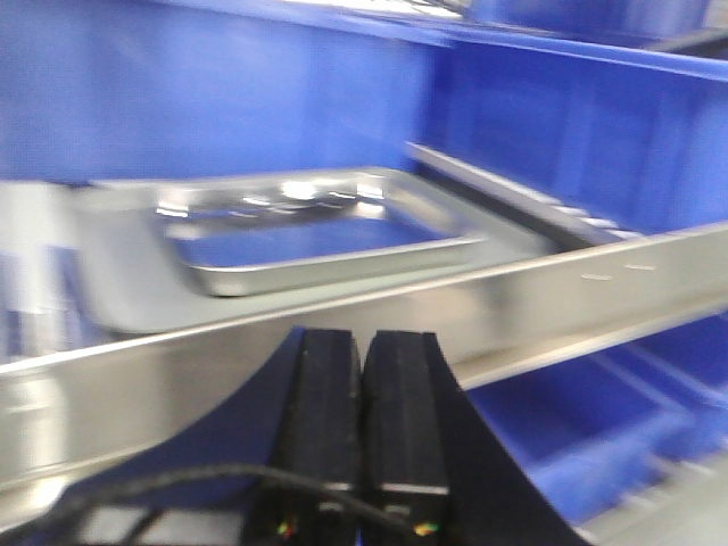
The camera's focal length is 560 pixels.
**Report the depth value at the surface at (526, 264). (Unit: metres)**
0.400 m

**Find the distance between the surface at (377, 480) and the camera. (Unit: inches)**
3.0 in

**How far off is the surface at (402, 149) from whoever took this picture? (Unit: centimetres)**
66.7 cm

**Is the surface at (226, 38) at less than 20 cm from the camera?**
no

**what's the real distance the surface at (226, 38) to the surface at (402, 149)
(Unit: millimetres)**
248 mm

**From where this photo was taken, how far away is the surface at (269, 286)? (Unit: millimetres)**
359 mm

